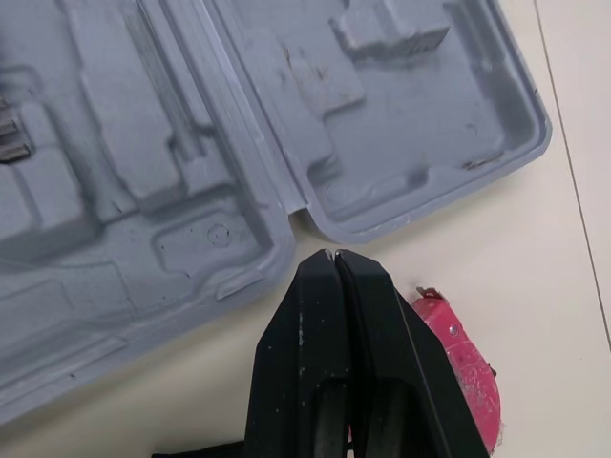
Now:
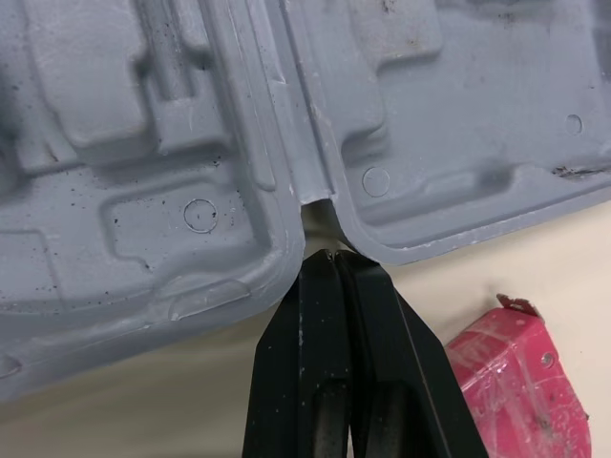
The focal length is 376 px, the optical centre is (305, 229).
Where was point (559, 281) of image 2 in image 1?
[463, 271]
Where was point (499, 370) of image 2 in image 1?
hidden
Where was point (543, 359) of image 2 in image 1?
[451, 329]
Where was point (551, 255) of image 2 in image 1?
[453, 253]
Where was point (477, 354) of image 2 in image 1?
hidden
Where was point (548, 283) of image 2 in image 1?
[454, 275]
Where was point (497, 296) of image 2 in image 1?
[417, 288]
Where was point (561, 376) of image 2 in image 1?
[467, 341]
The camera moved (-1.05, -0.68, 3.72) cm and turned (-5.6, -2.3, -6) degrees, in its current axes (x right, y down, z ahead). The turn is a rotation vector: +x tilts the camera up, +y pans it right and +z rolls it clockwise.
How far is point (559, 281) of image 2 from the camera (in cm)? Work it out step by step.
In image 1: (463, 271)
Lens distortion: small
Without the rotation = (463, 271) rotated by (5.6, 2.3, 6) degrees = (476, 252)
Disparity in x = 476 - 559 = -83 px
Pixels from centre = 476 - 305 = 171 px
Depth = (focal length × move right - pixels from centre × move ahead) / disparity = (376 × (-1.05) - 171 × 3.72) / (-83) = (-394.8 - 636.12) / (-83) = -1030.92 / (-83) = 12.4 cm
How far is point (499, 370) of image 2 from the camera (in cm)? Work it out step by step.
In image 1: hidden, so can't triangulate
Depth ≈ 10.2 cm
